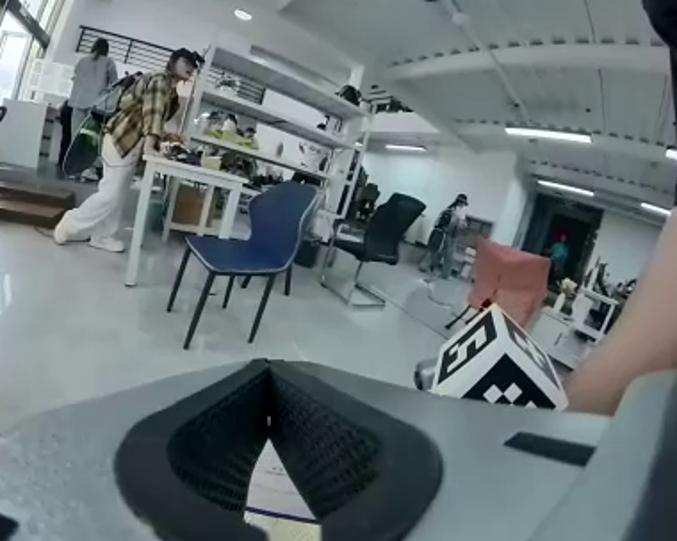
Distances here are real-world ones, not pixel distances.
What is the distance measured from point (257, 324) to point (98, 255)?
4.071 ft

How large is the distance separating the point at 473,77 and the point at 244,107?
301.3cm

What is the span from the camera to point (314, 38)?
2530 millimetres

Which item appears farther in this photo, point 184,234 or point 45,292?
point 184,234

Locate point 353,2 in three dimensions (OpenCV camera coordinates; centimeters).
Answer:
(34.6, -274.5, 206.6)

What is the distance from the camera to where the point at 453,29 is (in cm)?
221.5

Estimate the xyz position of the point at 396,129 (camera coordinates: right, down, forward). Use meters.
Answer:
(1.313, -2.869, 5.238)

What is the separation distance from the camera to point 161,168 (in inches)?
43.84

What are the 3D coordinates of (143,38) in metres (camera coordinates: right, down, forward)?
(-3.979, -5.071, 3.502)

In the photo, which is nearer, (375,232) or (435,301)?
(375,232)

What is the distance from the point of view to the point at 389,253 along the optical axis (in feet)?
7.742

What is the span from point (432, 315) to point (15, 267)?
127.89 inches

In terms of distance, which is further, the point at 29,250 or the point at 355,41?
the point at 355,41

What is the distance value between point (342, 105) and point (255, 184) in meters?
1.364

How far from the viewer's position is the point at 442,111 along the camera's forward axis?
435.6 cm

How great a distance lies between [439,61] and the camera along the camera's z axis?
2819 millimetres

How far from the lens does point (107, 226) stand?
4.752 feet

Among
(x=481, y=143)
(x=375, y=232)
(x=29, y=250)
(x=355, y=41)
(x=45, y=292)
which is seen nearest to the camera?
(x=45, y=292)

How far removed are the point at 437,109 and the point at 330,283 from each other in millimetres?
3819

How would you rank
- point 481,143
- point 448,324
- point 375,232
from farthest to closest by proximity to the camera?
point 481,143, point 448,324, point 375,232

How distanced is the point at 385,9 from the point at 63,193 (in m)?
3.733

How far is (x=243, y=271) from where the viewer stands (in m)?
1.047

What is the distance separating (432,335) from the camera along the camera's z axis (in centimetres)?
224.4
